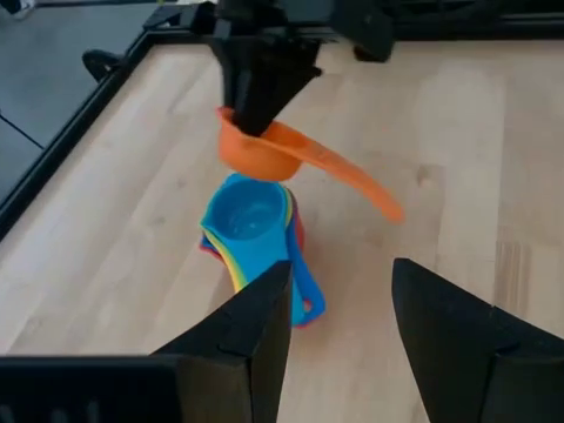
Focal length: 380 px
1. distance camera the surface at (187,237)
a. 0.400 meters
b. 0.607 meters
a
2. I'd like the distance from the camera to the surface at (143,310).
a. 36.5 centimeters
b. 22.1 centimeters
a
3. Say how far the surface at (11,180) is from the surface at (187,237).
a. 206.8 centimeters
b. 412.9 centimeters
a
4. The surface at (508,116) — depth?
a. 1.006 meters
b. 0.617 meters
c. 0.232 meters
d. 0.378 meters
d
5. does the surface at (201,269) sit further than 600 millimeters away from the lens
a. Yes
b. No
b
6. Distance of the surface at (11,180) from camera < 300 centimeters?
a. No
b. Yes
b
